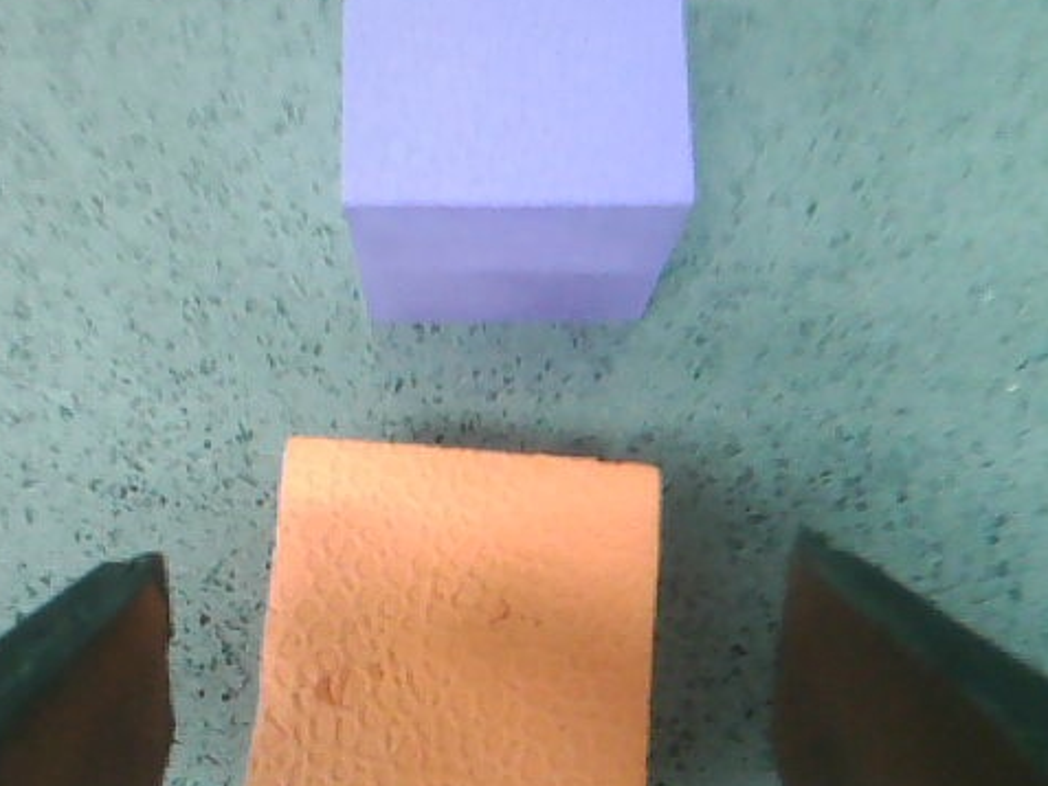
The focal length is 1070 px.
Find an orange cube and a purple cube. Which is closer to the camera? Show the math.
Orange cube: at (458, 653), depth ≈ 16.0 cm
Purple cube: at (513, 104), depth ≈ 18.8 cm
Comparison: 16.0 < 18.8
Closer to the camera: orange cube
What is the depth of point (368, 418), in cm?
23.5
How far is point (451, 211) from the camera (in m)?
0.18
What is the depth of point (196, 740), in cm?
21.5
